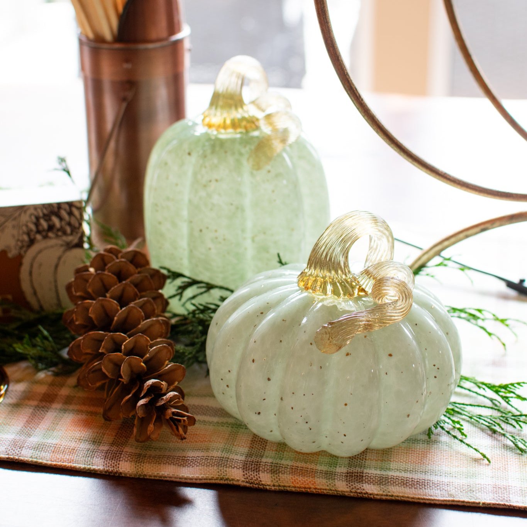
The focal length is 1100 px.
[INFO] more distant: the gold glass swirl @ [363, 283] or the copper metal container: the copper metal container
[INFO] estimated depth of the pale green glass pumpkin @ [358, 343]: 59 centimeters
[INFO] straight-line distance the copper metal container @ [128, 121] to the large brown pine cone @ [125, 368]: 28 centimeters
